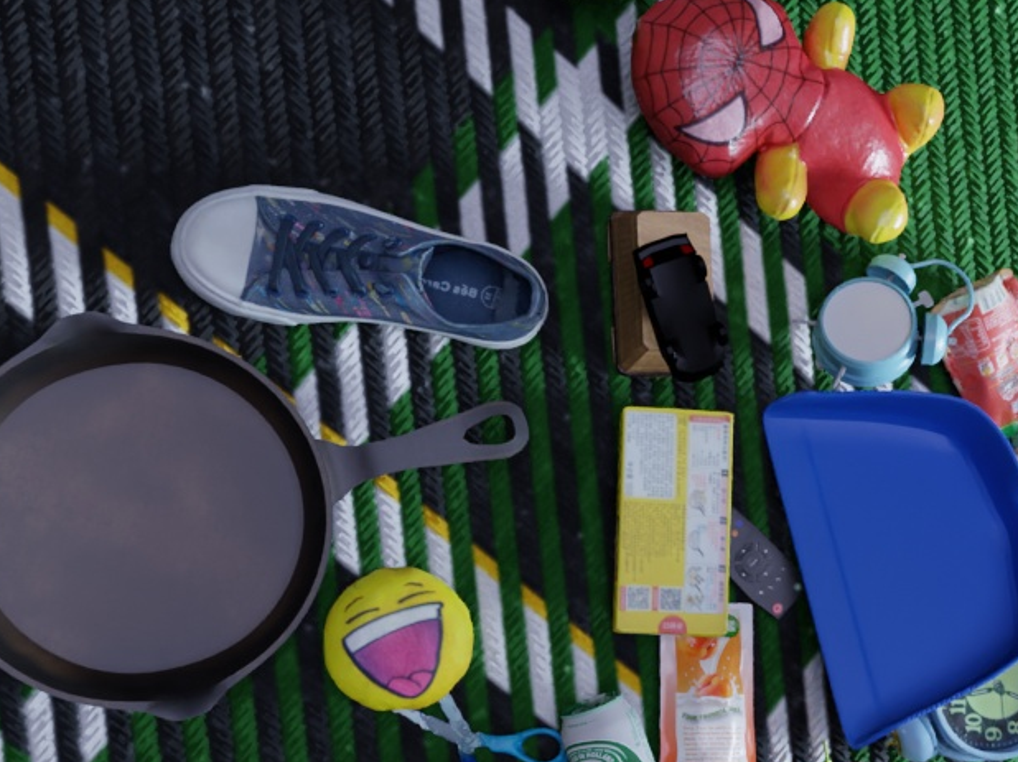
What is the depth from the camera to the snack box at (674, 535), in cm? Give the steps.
Edge pixels: (678, 408), (669, 633)
Actual size across the line of sight ≈ 15.1 cm
Size in the image = √((678 − 669)² + (633 − 408)²) = 225 px
Focal length ≈ 1510 px
Depth = focal length × actual size / size in the image = 1510 × 15.1 / 225 = 101.3 cm
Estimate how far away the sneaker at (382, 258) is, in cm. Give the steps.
Edge pixels: (171, 243), (546, 286)
Actual size across the line of sight ≈ 23.5 cm
Size in the image = √((546 − 171)² + (286 − 243)²) = 377 px
Depth = focal length × actual size / size in the image = 1510 × 23.5 / 377 = 94.1 cm
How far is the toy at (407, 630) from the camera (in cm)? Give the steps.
Edge pixels: (323, 638), (473, 638)
Actual size across the line of sight ≈ 9.6 cm
Size in the image = 473 − 323 = 150 px
Depth = focal length × actual size / size in the image = 1510 × 9.6 / 150 = 96.6 cm
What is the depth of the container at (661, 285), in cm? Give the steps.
Edge pixels: (670, 210), (678, 380)
Actual size across the line of sight ≈ 11.3 cm
Size in the image = √((678 − 670)² + (380 − 210)²) = 170 px
Depth = focal length × actual size / size in the image = 1510 × 11.3 / 170 = 100.4 cm
